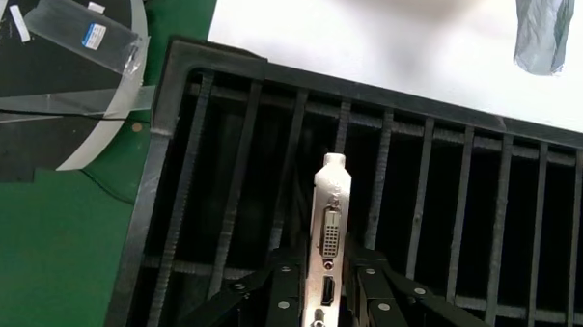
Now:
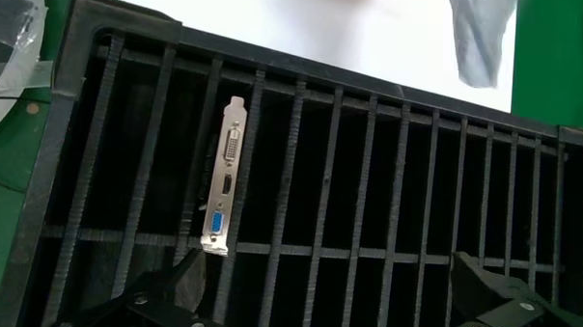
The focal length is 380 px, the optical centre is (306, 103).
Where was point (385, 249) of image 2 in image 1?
[486, 300]
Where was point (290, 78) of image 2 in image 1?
[376, 111]
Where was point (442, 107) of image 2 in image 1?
[551, 140]
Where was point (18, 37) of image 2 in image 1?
[126, 65]
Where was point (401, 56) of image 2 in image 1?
[497, 77]
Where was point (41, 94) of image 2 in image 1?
[143, 115]
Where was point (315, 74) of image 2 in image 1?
[403, 107]
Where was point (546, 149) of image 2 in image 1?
out of view
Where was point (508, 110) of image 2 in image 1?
out of view
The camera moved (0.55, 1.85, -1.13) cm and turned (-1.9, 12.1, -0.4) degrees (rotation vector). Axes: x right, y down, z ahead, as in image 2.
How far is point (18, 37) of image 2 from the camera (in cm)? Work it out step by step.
Match in image 1: (126, 65)
Lens distortion: small
Without the rotation = (126, 65) rotated by (1.9, -12.1, 0.4) degrees = (14, 44)
Disparity in y = 44 - 37 = 7 px, too small to triangulate
Depth by eye ~ 75.1 cm
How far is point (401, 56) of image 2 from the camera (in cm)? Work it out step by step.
Match in image 1: (497, 77)
Lens distortion: small
Without the rotation = (497, 77) rotated by (1.9, -12.1, 0.4) degrees = (405, 68)
Disparity in y = 68 - 56 = 12 px
Pixels from centre = 68 - 103 = -35 px
Depth = (focal length * move down - pixels from centre * move ahead) / disparity = (380 * 1.85 - (-35) * (-1.13)) / 12 = (703 - 39.55) / 12 = 663.45 / 12 = 55.3 cm
